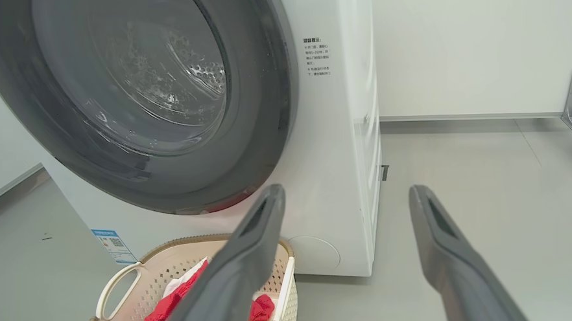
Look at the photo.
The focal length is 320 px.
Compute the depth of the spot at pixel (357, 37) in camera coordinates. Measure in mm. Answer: Around 414 mm
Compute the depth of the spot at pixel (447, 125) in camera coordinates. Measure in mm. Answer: Around 1056 mm
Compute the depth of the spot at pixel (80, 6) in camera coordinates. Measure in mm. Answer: Around 476 mm
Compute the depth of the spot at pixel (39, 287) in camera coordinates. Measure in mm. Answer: Around 801 mm
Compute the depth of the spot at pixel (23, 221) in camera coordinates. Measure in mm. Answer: Around 1070 mm
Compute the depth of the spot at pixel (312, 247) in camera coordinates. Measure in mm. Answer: Around 564 mm
